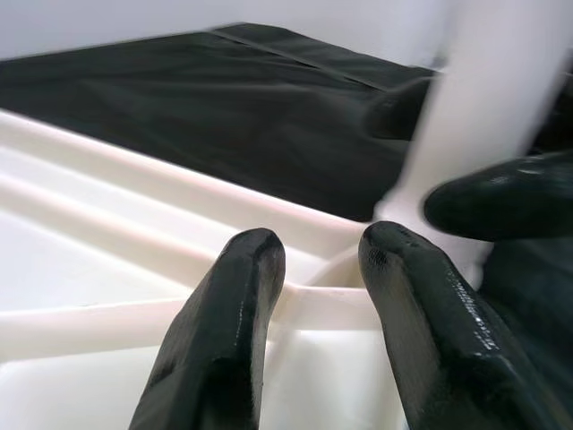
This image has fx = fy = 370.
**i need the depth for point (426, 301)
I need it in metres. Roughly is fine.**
~0.06 m

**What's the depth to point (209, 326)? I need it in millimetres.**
~59 mm

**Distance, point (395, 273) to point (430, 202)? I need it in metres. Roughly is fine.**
~0.06 m

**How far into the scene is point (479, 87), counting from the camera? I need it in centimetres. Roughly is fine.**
~12 cm

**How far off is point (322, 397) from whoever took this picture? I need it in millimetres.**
~123 mm

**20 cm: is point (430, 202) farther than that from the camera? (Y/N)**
N

